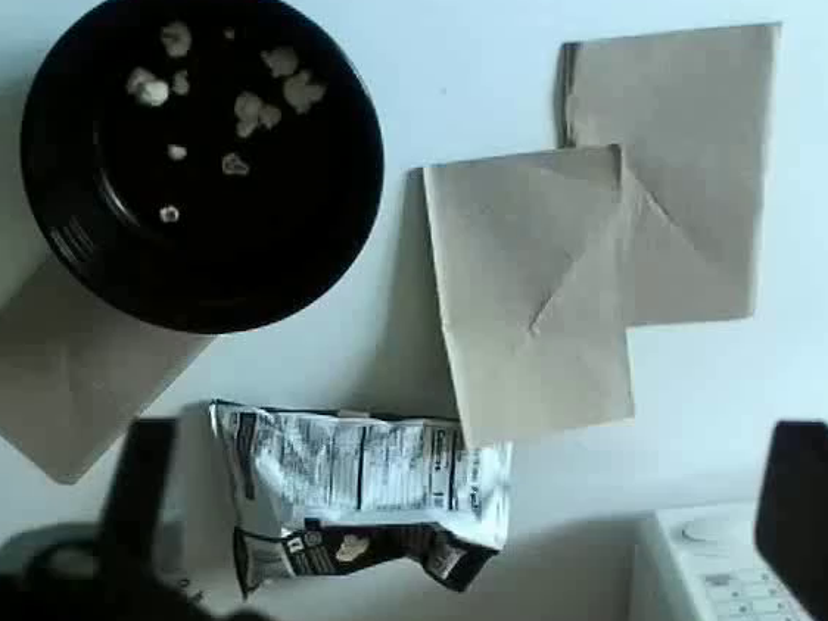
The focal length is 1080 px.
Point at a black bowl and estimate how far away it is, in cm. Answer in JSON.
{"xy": [202, 243], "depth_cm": 59.4}
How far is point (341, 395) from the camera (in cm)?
64.0
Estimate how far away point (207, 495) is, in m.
0.675
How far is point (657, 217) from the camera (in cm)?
56.8
